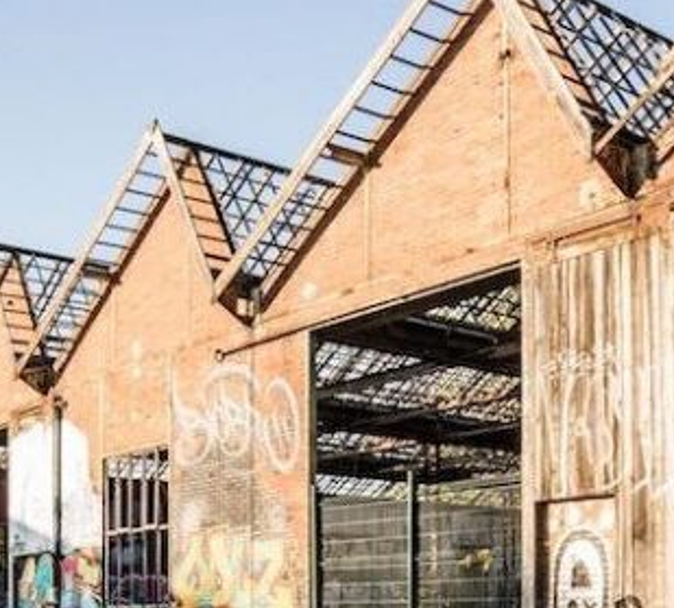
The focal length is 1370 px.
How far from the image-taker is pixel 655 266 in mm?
12004

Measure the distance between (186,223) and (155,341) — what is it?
184 centimetres

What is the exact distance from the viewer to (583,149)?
12444 mm

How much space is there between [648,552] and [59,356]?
11.9 metres

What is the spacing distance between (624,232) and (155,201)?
8.52 m

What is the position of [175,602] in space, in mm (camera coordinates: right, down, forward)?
(-2118, 3920, 17783)

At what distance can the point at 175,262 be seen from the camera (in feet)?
61.4

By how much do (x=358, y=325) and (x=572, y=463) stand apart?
3999mm

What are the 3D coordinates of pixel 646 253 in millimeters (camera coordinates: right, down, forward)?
(2731, -439, 12103)

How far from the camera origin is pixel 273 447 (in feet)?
53.5

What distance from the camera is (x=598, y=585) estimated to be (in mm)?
12127

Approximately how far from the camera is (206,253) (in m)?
17.7

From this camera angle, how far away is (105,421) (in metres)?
19.9

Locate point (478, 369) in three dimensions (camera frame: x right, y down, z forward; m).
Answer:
(2.03, 0.94, 19.56)

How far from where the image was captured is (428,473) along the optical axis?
2846 centimetres

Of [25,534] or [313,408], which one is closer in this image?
[313,408]

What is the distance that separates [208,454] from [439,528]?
166 inches

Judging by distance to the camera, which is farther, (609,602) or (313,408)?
(313,408)

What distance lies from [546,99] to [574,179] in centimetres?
88

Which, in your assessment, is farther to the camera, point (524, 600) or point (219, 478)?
point (219, 478)

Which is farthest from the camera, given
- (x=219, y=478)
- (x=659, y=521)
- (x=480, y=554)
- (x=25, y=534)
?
(x=25, y=534)

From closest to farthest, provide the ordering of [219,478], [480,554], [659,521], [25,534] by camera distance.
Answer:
1. [659,521]
2. [480,554]
3. [219,478]
4. [25,534]

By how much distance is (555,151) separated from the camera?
43.0 ft
